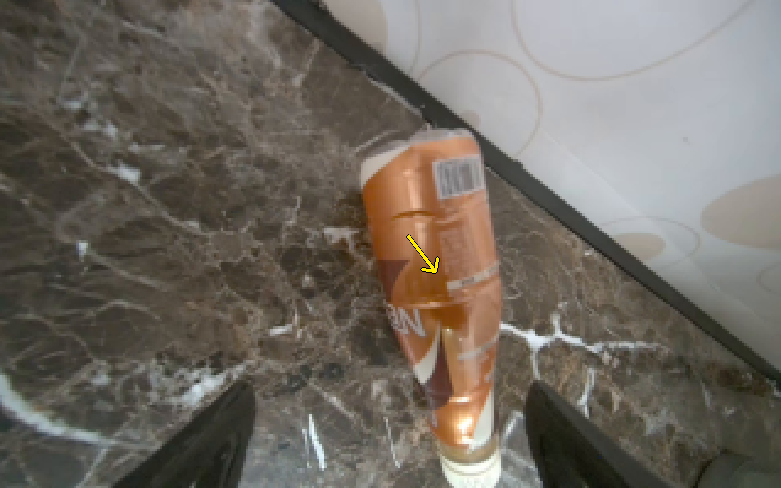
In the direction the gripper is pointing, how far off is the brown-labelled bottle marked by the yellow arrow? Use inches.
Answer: 1.3 inches.
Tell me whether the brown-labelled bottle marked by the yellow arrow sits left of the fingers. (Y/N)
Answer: N.
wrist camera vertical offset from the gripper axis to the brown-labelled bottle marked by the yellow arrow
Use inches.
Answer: 1.1 inches up.
